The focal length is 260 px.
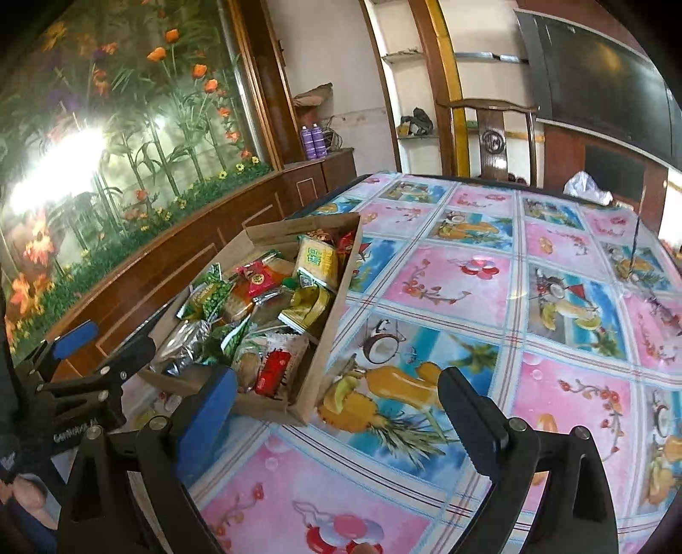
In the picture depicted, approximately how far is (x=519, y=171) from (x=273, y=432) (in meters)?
1.704

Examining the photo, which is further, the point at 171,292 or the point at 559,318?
the point at 171,292

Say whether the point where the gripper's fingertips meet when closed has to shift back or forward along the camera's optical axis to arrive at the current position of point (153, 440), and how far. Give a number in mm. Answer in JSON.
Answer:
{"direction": "back", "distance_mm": 74}

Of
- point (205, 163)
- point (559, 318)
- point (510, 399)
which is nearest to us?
point (510, 399)

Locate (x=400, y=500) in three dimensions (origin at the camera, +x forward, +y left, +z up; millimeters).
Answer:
(118, -39, -124)

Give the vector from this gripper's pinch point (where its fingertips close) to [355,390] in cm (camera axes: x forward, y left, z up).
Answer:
(6.3, -1.4, -3.7)

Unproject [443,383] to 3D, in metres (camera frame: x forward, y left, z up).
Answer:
(0.096, -0.044, -0.036)

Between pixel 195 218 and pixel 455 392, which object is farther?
pixel 195 218

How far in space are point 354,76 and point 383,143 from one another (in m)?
0.518

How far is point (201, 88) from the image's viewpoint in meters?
0.844

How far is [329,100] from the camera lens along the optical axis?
4.798ft

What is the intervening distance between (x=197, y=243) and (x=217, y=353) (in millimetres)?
961

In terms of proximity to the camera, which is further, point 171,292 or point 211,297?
point 171,292

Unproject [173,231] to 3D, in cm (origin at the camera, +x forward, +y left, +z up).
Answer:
(88.9, 65.7, 25.5)

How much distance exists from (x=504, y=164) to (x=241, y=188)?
4.003 ft

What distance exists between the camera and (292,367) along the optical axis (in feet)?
0.645

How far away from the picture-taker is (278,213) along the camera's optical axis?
1392mm

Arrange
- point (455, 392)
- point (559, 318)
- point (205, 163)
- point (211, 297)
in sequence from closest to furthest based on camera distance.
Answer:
point (455, 392), point (559, 318), point (211, 297), point (205, 163)

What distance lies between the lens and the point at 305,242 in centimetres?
31.2

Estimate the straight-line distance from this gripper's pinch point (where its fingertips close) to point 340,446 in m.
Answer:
0.072

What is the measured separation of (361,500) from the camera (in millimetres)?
123

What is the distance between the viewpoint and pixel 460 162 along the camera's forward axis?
124.3cm

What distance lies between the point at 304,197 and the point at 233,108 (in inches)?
26.93

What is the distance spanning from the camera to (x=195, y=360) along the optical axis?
219 mm

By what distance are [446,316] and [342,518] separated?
19.1cm

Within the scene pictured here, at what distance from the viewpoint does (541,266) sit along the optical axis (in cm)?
24.9

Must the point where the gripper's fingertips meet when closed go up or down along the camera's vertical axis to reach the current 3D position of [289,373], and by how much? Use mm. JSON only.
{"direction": "down", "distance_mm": 25}
